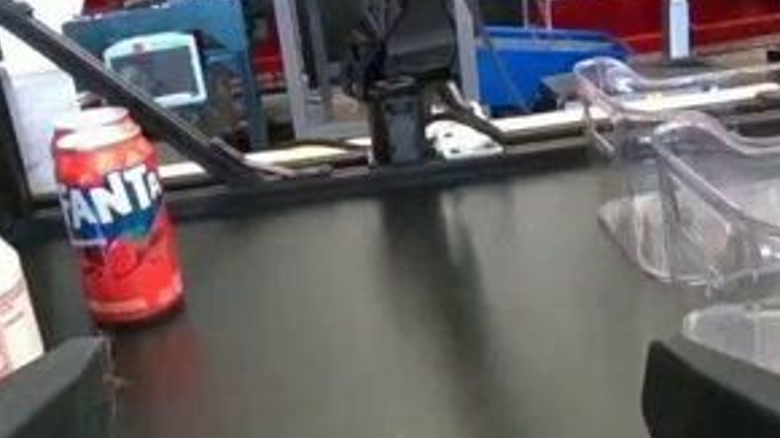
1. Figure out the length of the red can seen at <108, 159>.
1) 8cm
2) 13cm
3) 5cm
2
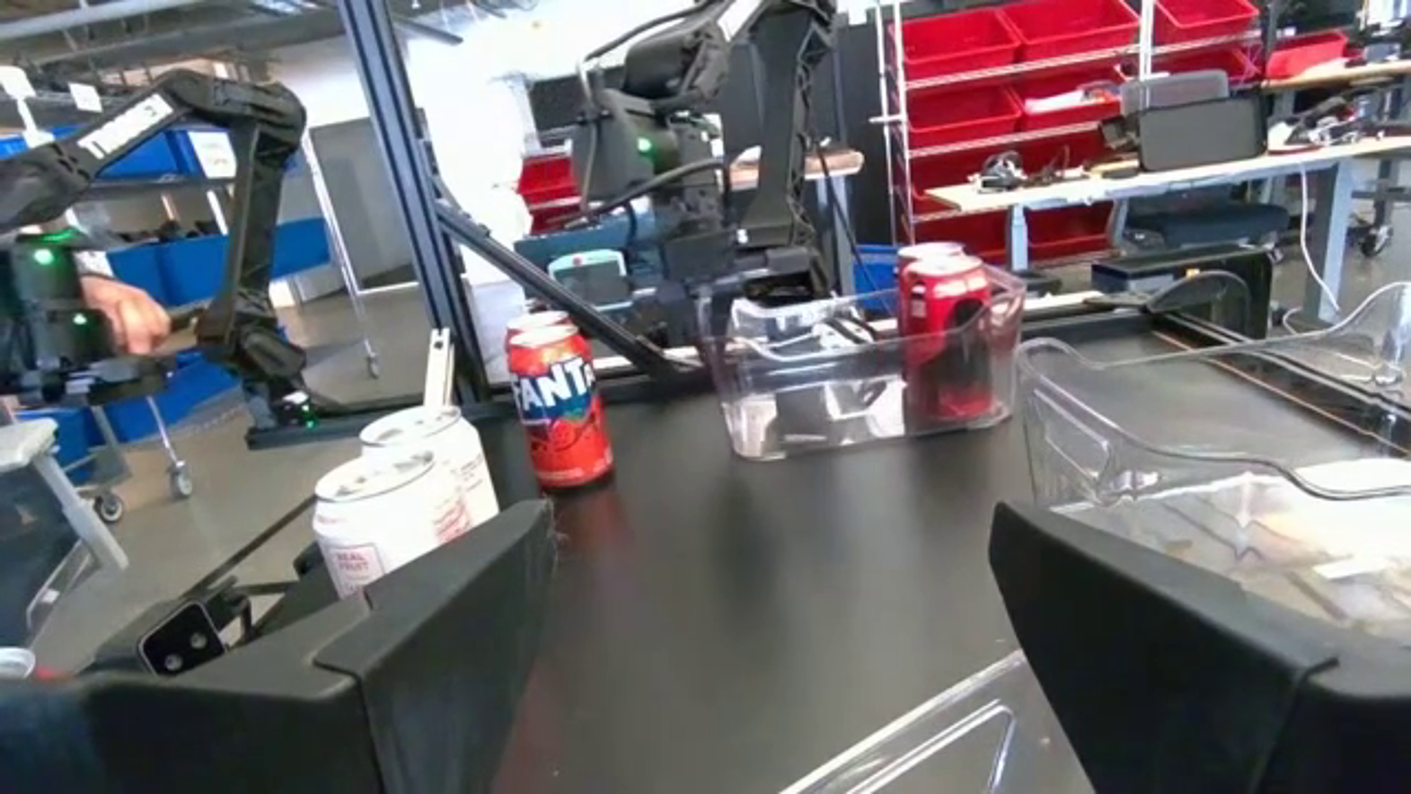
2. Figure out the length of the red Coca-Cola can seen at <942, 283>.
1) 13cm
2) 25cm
1
